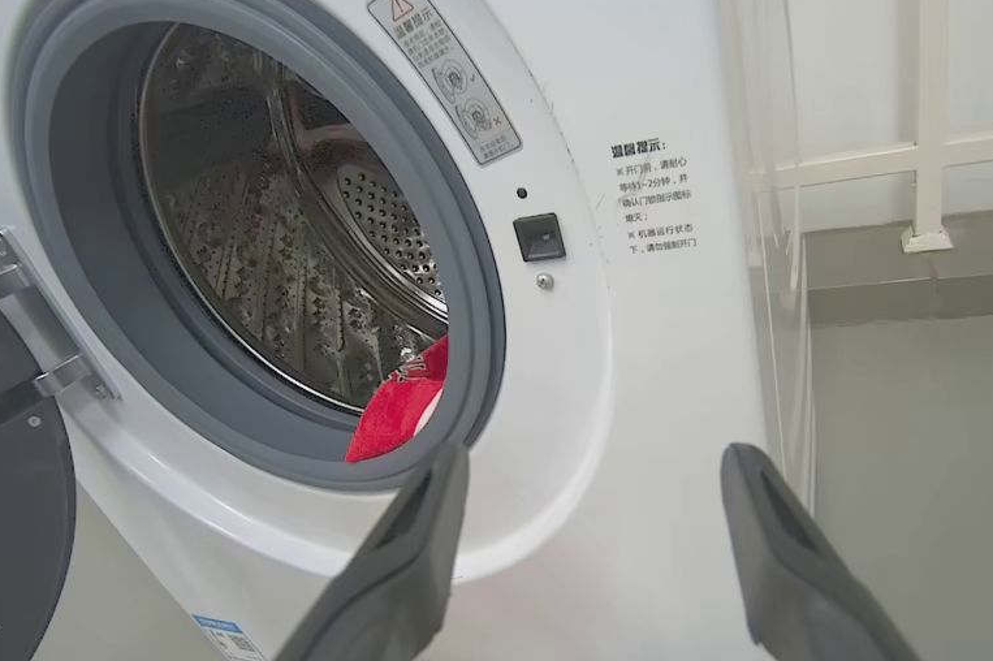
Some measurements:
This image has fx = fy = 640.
[request] Figure out the length of the printed notice at (653, 172). Report lengths in millimetres. Roughly is fine.
[reply] about 44 mm
[request] From the camera, how far is the printed notice at (653, 172) in millimetres? Roughly is fine.
[reply] about 242 mm
[request] Between the warning sticker at (404, 12) and the white washing machine at (289, 133), which is further from where the shot was taken?
[reply] the white washing machine
[request] will need to grip the printed notice at (653, 172), how wide is it
Report lengths in millimetres. Roughly is fine.
[reply] about 29 mm
